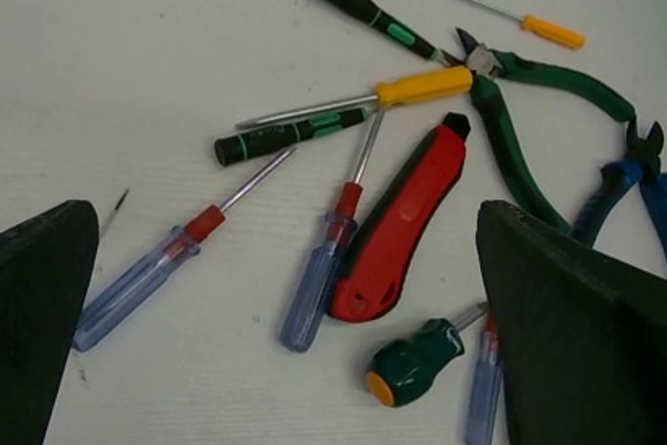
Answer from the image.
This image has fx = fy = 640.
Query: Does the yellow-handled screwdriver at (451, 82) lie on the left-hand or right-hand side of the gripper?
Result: right
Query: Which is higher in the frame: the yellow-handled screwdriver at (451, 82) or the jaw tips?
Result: the yellow-handled screwdriver at (451, 82)
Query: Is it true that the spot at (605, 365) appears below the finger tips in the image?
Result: yes
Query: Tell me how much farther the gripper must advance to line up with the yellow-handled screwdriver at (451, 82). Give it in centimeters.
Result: 21.0 centimetres
